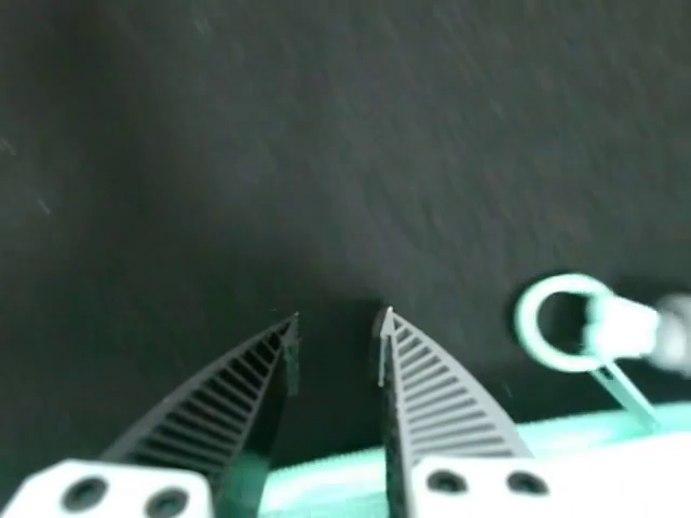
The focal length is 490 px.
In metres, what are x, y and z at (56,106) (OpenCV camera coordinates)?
(-0.095, -0.052, 0.161)

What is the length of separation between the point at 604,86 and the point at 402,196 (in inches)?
2.74

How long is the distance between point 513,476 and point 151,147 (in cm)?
14.0

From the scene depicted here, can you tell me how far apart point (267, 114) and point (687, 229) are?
0.134 meters

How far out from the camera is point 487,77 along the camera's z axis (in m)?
0.152

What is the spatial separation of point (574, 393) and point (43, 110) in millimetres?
194

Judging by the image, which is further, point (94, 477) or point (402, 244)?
point (402, 244)

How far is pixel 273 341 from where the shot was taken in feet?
0.419

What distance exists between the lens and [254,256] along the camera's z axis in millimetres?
157

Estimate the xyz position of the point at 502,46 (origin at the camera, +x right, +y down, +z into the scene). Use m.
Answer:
(0.049, -0.067, 0.151)

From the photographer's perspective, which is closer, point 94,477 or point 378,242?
point 94,477

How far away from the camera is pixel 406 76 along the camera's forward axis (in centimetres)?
15.4

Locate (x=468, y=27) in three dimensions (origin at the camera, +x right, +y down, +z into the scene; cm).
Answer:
(3.8, -7.3, 15.1)

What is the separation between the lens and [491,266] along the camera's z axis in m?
0.153

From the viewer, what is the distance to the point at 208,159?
0.517 ft

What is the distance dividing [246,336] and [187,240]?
37 millimetres

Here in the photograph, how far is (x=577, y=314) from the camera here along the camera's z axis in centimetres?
15.4

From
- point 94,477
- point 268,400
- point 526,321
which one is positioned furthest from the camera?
point 526,321

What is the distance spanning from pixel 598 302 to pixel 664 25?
0.087m

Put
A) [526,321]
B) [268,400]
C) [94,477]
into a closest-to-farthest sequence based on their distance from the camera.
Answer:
[94,477] → [268,400] → [526,321]

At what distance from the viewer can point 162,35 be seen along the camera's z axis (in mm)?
158

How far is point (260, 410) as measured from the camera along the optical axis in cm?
10.4

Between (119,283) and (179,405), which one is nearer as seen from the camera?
(179,405)
